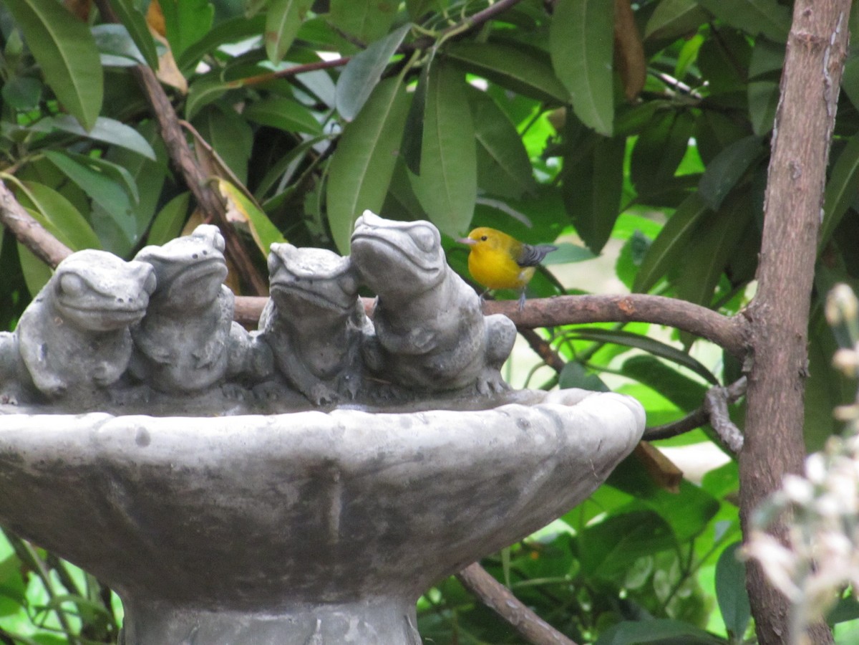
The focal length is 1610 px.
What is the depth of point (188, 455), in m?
1.15
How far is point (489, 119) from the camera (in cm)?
204.1
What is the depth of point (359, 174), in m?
1.85
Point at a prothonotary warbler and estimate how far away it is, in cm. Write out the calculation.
Pixel: (502, 259)
Edges: (457, 241), (533, 271)
Span in the image = √((533 − 457)² + (271 − 241)²) = 82 px
Actual span ≈ 10.6 cm
Distance from the camera = focal length × actual span / span in the image = 1610 × 10.6 / 82 = 208.1 cm
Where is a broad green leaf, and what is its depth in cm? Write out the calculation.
Pixel: (365, 159)
Edges: (334, 241), (396, 78)
Span in the image = √((396 − 334)² + (241 − 78)²) = 174 px
Actual span ≈ 20.2 cm
Distance from the camera = focal length × actual span / span in the image = 1610 × 20.2 / 174 = 186.9 cm
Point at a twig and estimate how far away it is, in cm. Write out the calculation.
Pixel: (596, 314)
Edges: (235, 304), (747, 321)
Span in the image = √((747 − 235)² + (321 − 304)²) = 512 px
Actual span ≈ 52.8 cm
Distance from the camera = focal length × actual span / span in the image = 1610 × 52.8 / 512 = 166.0 cm
